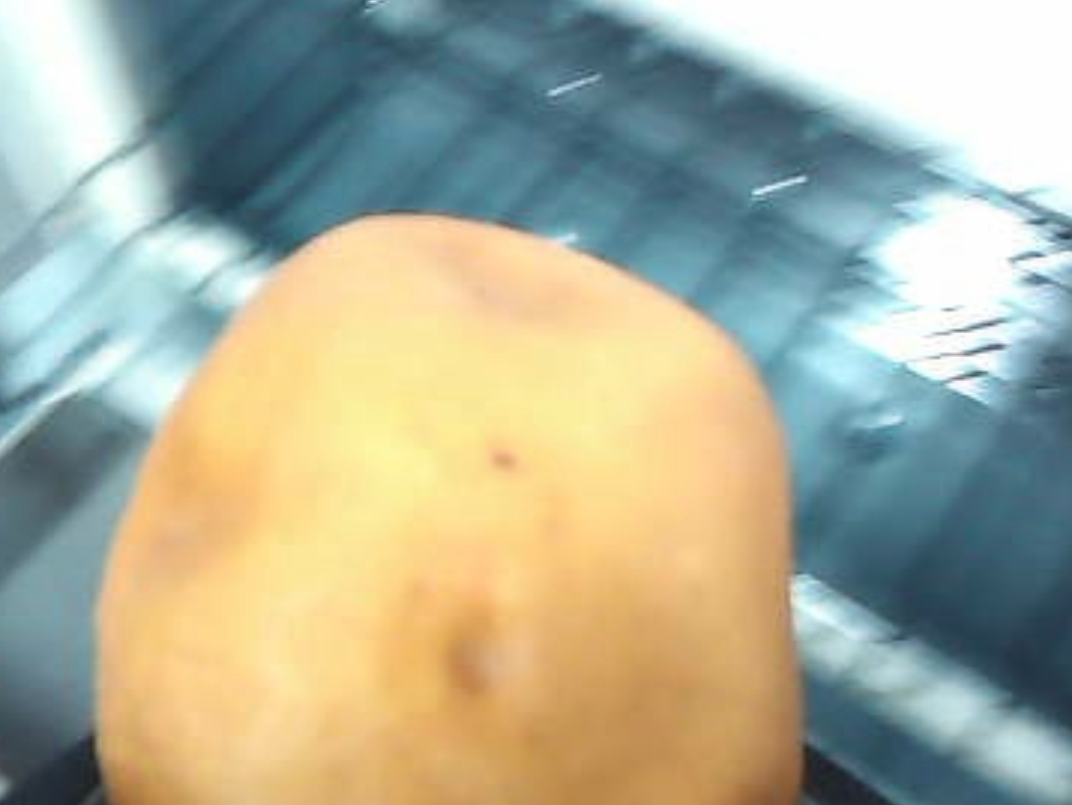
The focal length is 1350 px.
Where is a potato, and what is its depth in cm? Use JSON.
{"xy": [453, 758], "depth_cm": 8.7}
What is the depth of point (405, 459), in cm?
9.4
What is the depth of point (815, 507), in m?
0.307
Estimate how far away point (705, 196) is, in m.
0.342
